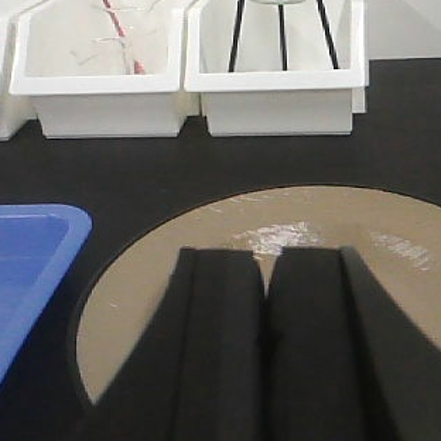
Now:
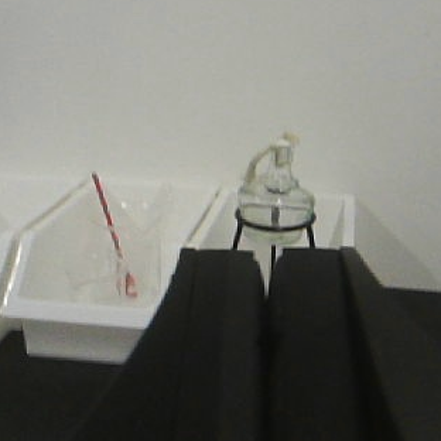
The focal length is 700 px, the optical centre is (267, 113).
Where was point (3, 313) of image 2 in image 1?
[12, 91]
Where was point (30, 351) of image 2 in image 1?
[48, 133]
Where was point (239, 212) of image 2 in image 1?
out of view
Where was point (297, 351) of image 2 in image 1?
on the gripper
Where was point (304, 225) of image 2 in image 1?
out of view
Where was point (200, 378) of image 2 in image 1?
on the gripper
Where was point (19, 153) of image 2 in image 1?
out of view
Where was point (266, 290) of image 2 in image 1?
on the gripper
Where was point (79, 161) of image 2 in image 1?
out of view
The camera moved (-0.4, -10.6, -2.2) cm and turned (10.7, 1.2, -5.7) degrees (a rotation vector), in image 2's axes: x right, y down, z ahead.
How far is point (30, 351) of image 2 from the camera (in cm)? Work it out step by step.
Same point in image 1: (48, 133)
Lens distortion: small
Without the rotation = (48, 133) rotated by (-10.7, -1.2, 5.7) degrees = (20, 243)
Disparity in y = 243 - 351 = -108 px
Pixels from centre = 243 - 113 = 130 px
Depth = (focal length * move down - pixels from centre * move ahead) / disparity = (700 * (-10.6) - 130 * (-2.2)) / (-108) = (-7420 - (-286)) / (-108) = -7134 / (-108) = 66.1 cm
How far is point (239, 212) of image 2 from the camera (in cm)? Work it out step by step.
Same point in image 1: out of view, so can't triangulate
Depth: about 69.9 cm
